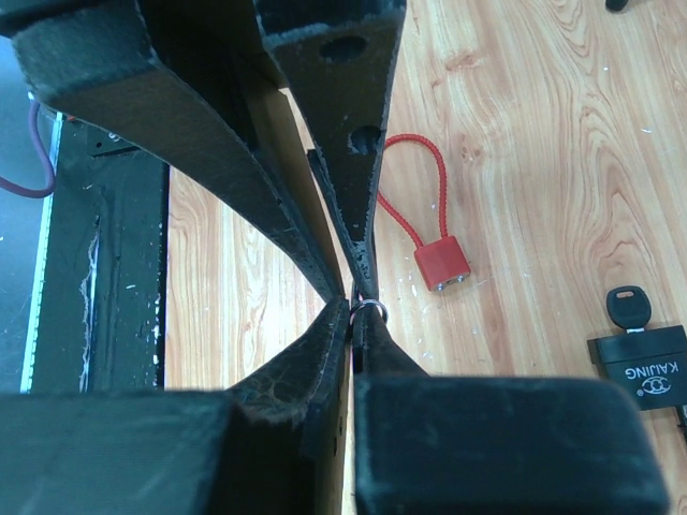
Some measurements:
**Out of the point at (411, 107) and the point at (44, 52), which is closer in?**
In this photo, of the point at (411, 107) and the point at (44, 52), the one closer to the camera is the point at (44, 52).

**Tell me how far into the scene the point at (79, 350) sits, measured from the camera.**
Judging by eye, the point at (79, 350) is 41 centimeters from the camera.

**Using depth, how far is the point at (645, 77) from the point at (79, 350)?**
The Euclidean distance from the point at (645, 77) to the point at (79, 350) measures 52 centimeters.

**From this vantage point, how far off is the point at (119, 322)?**
Judging by eye, the point at (119, 322) is 41 centimeters from the camera.

**What is the distance between the camera and the point at (611, 357)?**
From the lens, the point at (611, 357) is about 28 centimeters away.

